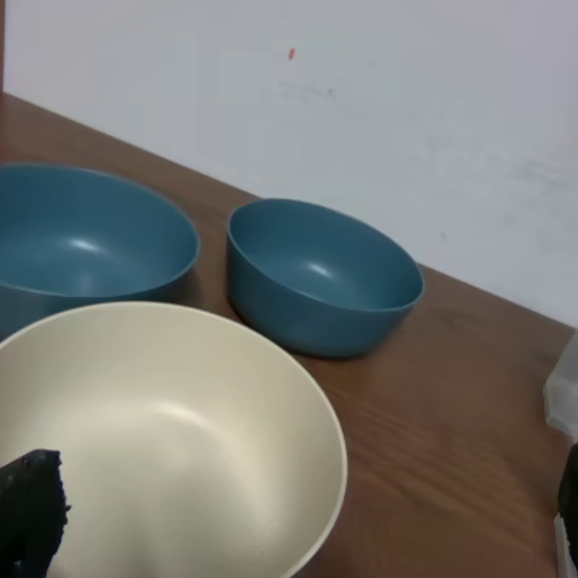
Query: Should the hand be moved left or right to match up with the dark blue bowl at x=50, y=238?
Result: From what I can see, left.
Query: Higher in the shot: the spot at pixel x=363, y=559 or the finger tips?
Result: In the shot, the finger tips appear higher than the spot at pixel x=363, y=559.
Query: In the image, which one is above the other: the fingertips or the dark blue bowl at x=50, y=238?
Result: The dark blue bowl at x=50, y=238 appears above the fingertips in the image.
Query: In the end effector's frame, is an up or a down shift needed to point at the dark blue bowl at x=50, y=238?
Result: You'd move down.
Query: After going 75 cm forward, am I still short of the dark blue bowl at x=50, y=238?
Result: no
